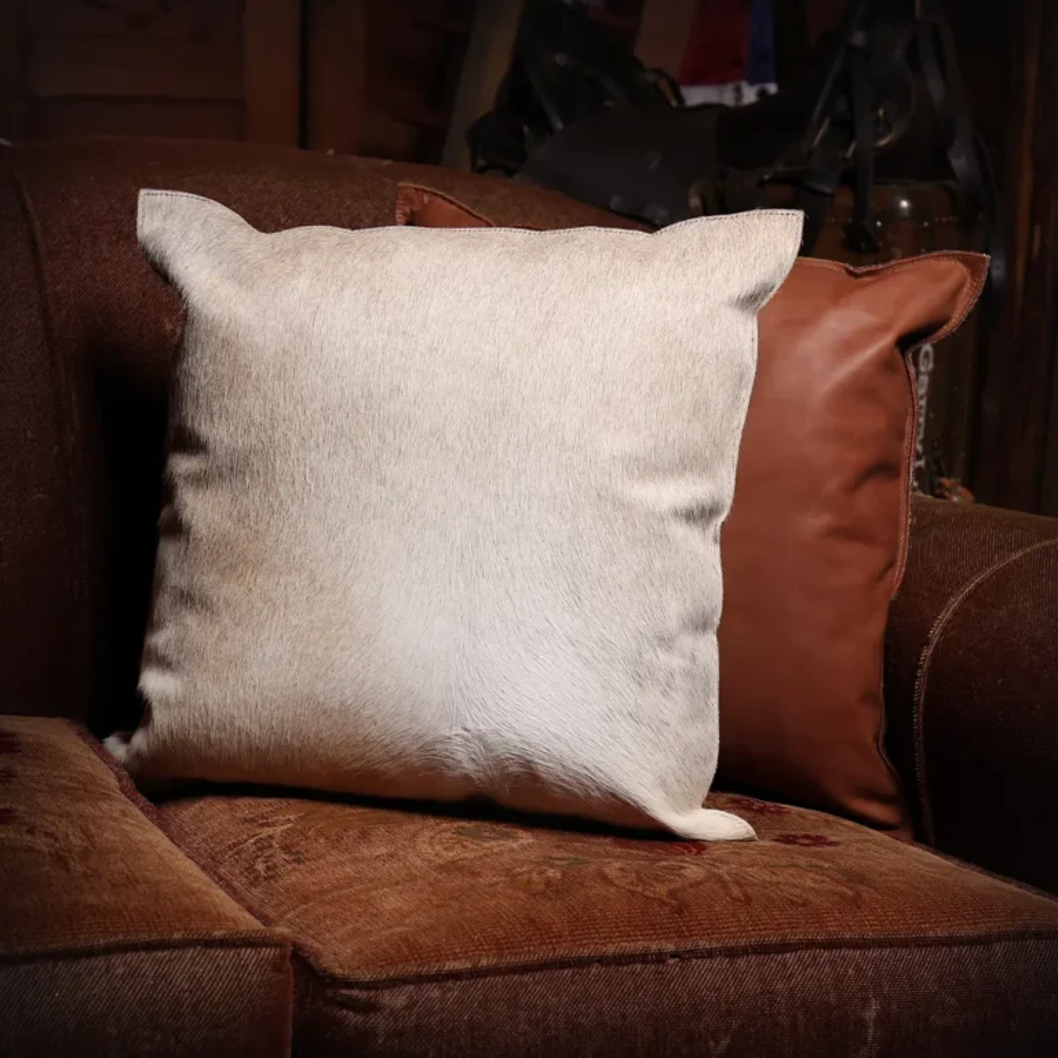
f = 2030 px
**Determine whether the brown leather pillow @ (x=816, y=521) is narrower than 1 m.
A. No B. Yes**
B.

